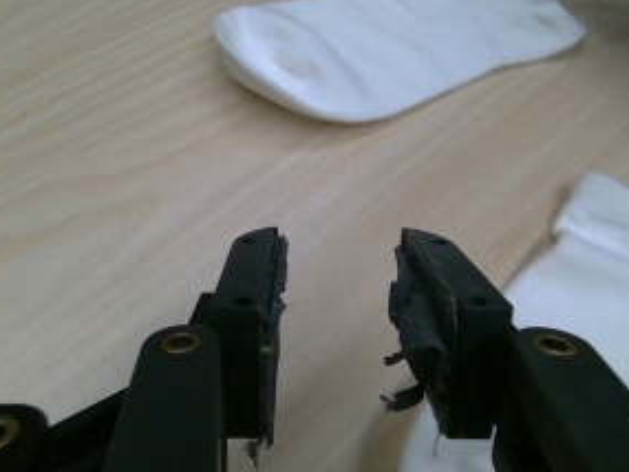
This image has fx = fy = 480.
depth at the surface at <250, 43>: 19 centimetres
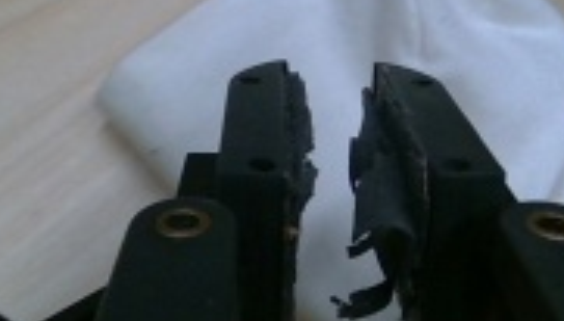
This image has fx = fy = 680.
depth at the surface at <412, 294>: 8 centimetres
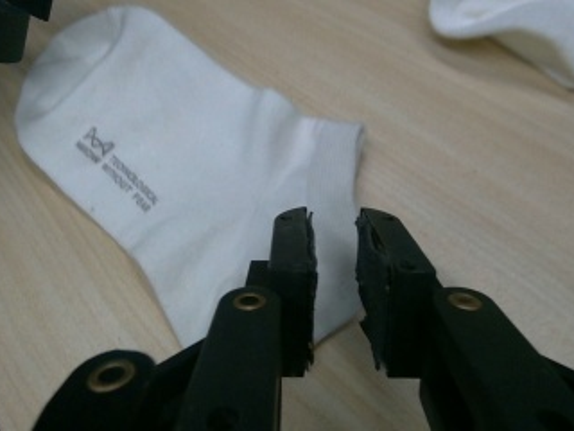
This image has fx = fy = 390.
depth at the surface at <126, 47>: 17 centimetres
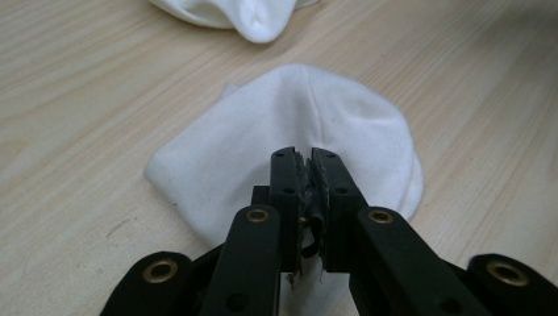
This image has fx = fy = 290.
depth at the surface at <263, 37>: 15 centimetres
